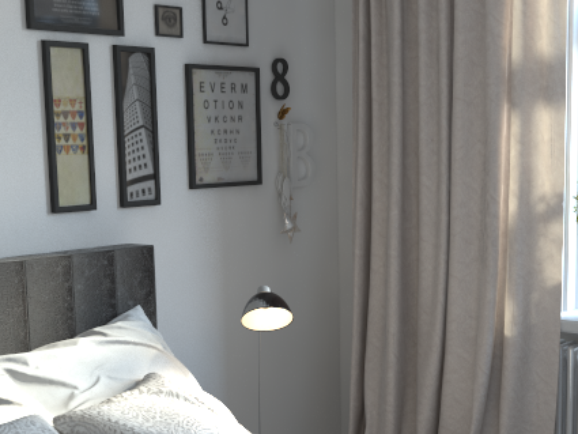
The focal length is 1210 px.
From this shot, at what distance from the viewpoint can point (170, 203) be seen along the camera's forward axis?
412 cm

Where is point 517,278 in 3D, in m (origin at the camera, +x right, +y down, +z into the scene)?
(0.78, 0.21, 4.06)

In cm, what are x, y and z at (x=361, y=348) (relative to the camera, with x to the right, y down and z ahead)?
(27, 49, 446)

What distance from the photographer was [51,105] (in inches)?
146

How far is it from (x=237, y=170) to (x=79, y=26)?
83 cm

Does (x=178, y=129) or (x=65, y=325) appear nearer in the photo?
(x=65, y=325)

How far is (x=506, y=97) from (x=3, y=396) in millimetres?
1981

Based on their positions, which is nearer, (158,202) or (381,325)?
(158,202)

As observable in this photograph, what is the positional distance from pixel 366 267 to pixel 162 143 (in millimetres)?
902

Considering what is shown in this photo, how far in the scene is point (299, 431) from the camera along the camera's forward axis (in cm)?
471

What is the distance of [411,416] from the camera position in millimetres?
4408

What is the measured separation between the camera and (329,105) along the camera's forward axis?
15.7 ft

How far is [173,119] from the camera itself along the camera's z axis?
13.5 feet

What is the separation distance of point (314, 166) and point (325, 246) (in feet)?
1.08

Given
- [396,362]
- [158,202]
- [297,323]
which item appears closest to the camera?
[158,202]

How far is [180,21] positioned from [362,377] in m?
1.44

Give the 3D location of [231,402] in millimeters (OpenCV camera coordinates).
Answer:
(-208, 672, 4389)

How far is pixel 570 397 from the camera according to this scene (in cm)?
410

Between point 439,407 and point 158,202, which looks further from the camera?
point 439,407

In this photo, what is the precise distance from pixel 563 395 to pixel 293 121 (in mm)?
1439

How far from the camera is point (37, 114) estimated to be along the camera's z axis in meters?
3.69

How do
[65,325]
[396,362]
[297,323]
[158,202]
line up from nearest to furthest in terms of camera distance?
[65,325] < [158,202] < [396,362] < [297,323]

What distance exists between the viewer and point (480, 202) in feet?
13.7
